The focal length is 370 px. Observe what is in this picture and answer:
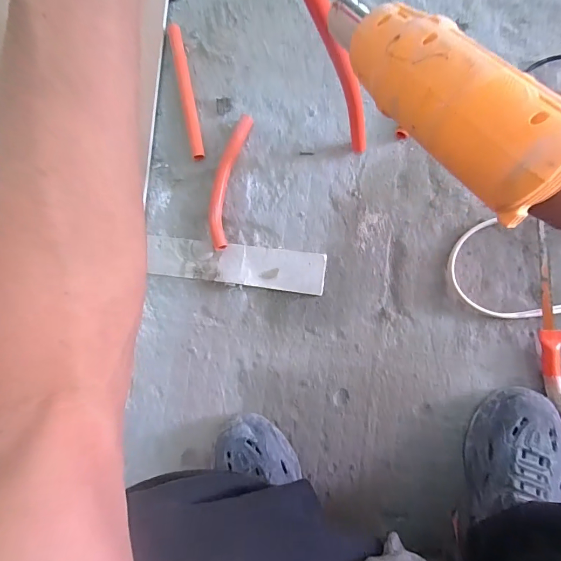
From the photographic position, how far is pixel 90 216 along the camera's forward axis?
0.17 m

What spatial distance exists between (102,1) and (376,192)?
1.478 feet

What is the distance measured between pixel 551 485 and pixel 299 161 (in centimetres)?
55.3

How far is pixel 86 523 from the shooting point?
134 millimetres

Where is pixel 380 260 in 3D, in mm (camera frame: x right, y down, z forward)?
(149, -30, 549)

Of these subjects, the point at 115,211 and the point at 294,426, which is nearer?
the point at 115,211

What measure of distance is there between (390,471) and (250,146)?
0.54m

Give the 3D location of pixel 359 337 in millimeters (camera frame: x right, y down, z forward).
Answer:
(118, 85, 547)

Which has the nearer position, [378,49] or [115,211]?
[115,211]

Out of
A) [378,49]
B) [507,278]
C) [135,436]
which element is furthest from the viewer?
[135,436]

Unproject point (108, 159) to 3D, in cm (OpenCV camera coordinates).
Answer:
(-8.3, -5.8, 17.7)

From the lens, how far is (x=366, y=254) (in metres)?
0.55

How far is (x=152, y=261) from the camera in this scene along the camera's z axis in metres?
0.59

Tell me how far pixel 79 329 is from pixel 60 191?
63mm

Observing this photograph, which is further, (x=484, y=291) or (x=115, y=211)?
(x=484, y=291)

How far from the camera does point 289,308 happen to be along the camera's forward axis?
0.56 metres

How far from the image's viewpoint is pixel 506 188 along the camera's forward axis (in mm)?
224

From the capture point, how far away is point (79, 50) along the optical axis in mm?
162

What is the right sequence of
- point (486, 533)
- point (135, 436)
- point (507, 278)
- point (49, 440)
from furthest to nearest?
point (135, 436) → point (507, 278) → point (486, 533) → point (49, 440)

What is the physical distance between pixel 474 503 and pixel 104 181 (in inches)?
22.40

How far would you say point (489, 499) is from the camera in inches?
18.12

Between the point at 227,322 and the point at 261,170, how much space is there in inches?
9.79

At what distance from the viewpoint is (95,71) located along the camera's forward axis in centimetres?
16.8
